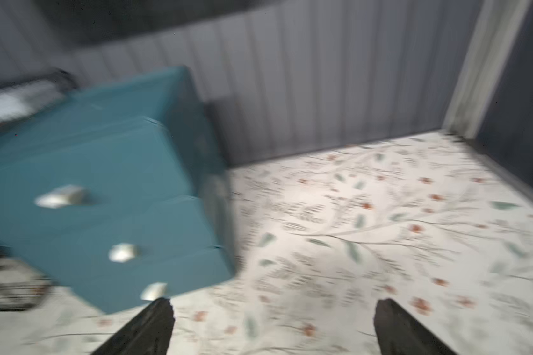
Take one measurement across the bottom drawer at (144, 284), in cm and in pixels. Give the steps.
Physical span ≈ 18.3 cm
Edges: (86, 300), (230, 262)
Apparent span = √((230 - 86)² + (300 - 262)²) = 149 px
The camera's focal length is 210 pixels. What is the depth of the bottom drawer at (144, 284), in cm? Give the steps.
Distance from the camera = focal length × physical span / apparent span = 210 × 18.3 / 149 = 25.8 cm
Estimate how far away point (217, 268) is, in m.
0.281
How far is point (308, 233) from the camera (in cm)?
34.2
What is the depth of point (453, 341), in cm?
21.5
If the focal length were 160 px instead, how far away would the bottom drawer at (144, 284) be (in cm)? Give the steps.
Distance from the camera = focal length × physical span / apparent span = 160 × 18.3 / 149 = 19.7 cm
